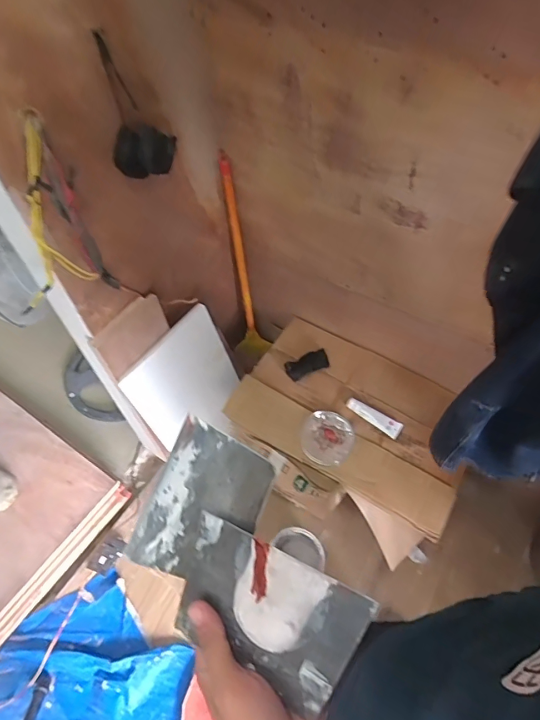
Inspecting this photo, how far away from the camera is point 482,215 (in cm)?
91.1

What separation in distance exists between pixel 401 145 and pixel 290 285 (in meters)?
0.569

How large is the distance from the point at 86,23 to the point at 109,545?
1.393m

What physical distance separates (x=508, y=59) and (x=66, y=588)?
69.36 inches

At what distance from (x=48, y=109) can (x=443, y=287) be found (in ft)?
3.084

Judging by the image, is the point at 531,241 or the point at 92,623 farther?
the point at 92,623

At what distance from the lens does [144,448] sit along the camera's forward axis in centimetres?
167.9

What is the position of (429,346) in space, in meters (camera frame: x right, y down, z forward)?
(0.471, -0.039, 1.297)

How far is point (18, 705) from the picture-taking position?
1.226 metres

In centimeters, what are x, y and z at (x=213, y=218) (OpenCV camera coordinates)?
(-16.1, -39.9, 123.8)

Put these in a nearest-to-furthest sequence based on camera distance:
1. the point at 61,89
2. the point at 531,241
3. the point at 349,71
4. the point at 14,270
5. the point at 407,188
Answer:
the point at 531,241 < the point at 61,89 < the point at 349,71 < the point at 407,188 < the point at 14,270

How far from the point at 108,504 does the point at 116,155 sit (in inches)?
43.31

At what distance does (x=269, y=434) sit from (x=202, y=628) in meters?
0.975

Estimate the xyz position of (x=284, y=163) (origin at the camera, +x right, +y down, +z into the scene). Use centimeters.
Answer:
(3.5, -48.5, 108.1)

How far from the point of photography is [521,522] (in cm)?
149.4

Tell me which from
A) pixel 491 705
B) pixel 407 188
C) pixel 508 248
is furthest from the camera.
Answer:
pixel 407 188

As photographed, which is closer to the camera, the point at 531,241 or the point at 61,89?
the point at 531,241

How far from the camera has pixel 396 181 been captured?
0.962 meters

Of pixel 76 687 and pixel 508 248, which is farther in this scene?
pixel 76 687

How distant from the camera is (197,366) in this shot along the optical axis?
4.368ft

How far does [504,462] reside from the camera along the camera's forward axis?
0.783m

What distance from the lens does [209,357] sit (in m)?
1.347

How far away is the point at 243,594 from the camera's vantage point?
0.319 m
